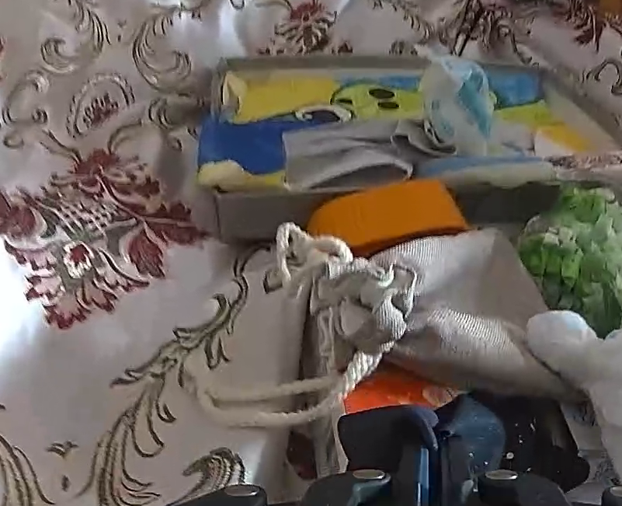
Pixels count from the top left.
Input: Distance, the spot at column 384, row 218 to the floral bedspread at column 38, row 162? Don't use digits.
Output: Twenty-seven centimetres.
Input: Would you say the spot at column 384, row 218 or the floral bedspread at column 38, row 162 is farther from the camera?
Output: The floral bedspread.
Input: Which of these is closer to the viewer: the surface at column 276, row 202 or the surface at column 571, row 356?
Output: The surface at column 571, row 356.
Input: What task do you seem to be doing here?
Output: Sorting or packing items in boxes
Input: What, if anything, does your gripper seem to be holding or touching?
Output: Possibly a dark blue item
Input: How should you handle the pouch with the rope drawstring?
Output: Grip it gently by its gathered neck, keeping the loose cord from snagging on other items.
